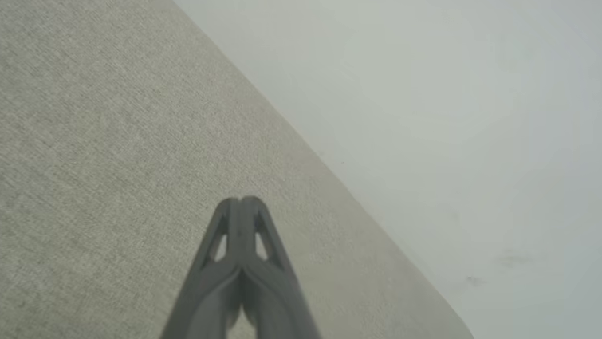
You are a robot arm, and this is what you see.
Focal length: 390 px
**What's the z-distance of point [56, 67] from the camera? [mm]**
~207 mm.

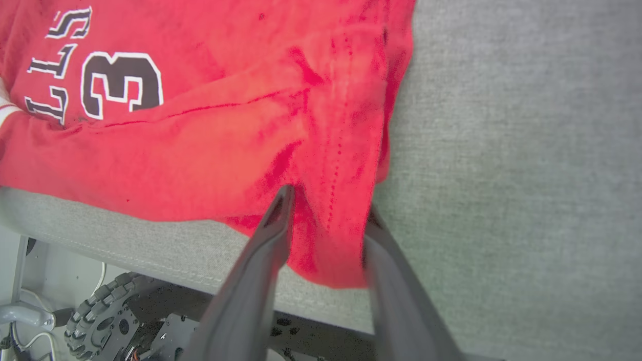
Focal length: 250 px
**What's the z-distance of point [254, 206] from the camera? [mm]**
~126 mm.

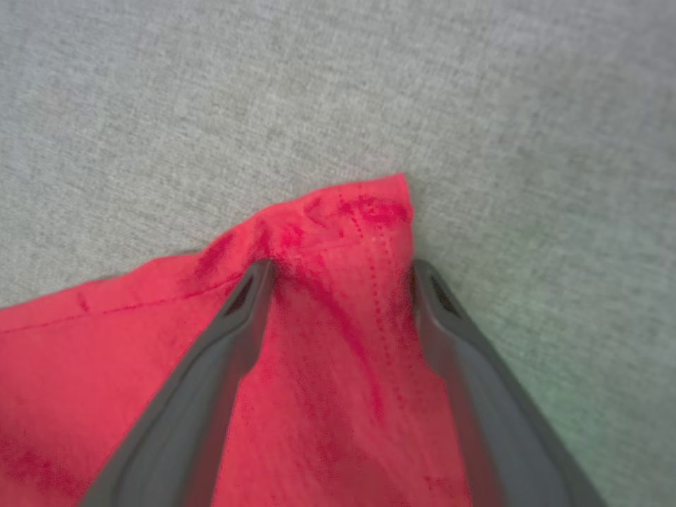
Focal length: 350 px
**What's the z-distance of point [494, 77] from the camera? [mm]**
~86 mm.

